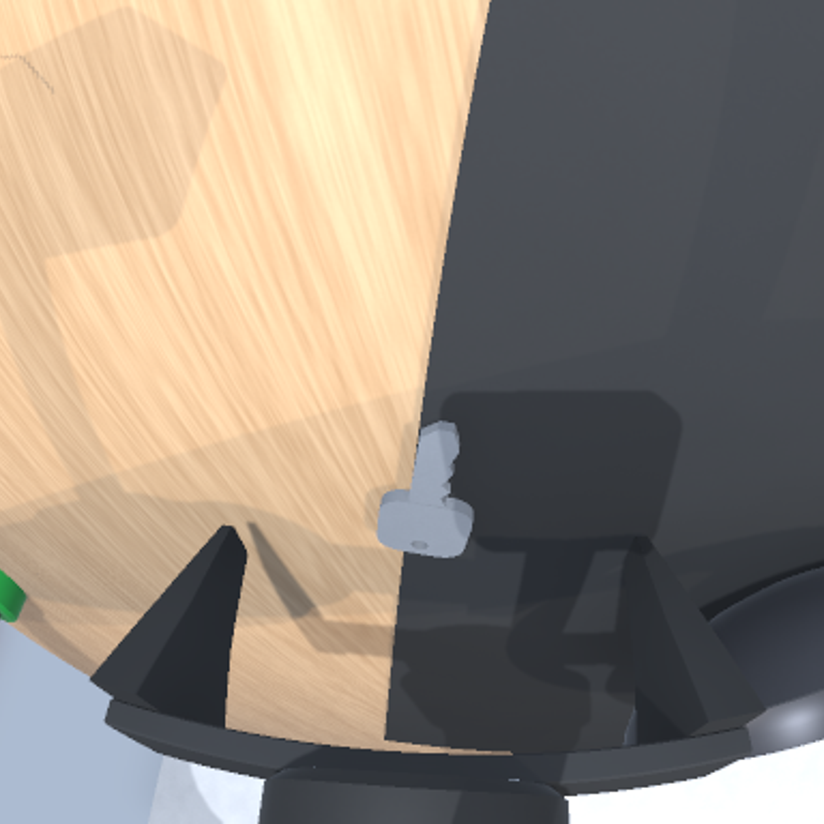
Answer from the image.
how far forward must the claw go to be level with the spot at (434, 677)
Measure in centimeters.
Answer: About 1.0cm
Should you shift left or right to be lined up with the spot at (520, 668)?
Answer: Right
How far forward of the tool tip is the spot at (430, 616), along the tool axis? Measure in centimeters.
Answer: About 0.6cm
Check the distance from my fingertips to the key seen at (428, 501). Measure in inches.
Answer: About 0.8in
